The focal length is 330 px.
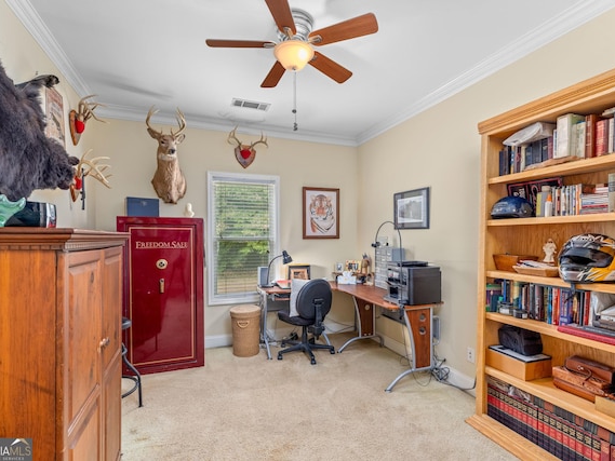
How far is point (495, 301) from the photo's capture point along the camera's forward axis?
95.0 inches

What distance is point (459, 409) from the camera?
8.53 ft

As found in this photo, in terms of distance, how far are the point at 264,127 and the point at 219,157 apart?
67cm

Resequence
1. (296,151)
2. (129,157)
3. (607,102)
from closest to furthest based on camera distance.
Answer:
(607,102), (129,157), (296,151)

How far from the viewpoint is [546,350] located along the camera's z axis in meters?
2.29

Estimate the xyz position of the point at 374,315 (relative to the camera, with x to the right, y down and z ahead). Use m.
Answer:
(0.86, 1.09, 4.23)

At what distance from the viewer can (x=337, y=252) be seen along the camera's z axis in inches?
182

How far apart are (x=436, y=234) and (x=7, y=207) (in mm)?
3127

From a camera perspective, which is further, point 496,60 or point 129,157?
point 129,157

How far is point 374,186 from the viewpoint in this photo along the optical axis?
4.32 m

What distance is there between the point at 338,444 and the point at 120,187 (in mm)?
3286

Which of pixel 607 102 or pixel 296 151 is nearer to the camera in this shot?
pixel 607 102

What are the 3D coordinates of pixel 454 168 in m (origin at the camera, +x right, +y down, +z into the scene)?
(1.35, -0.56, 3.03)

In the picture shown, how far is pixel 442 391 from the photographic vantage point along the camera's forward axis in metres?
2.89

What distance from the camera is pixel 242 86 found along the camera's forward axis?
3097 millimetres

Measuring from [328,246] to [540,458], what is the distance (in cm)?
304

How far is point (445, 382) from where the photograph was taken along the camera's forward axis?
305 centimetres

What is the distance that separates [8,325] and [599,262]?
2.58 metres

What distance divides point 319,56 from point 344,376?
2763 mm

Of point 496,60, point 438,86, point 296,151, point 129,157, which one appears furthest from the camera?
point 296,151

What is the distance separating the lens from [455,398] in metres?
2.77

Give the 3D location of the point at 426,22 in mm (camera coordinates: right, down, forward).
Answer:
(777, -1363, 2166)
